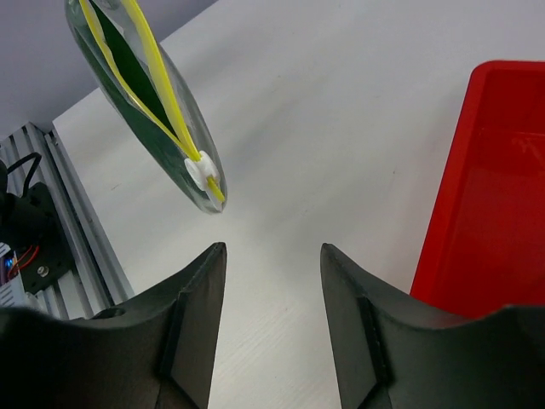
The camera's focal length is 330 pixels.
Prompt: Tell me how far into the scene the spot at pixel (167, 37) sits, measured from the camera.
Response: 689 mm

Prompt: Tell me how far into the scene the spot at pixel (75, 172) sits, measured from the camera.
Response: 550 mm

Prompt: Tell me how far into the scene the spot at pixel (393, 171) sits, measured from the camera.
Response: 372 mm

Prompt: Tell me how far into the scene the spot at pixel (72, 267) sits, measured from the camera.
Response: 439 mm

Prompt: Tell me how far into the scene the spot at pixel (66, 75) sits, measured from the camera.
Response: 658 mm

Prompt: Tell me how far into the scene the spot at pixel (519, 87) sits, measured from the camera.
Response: 310 mm

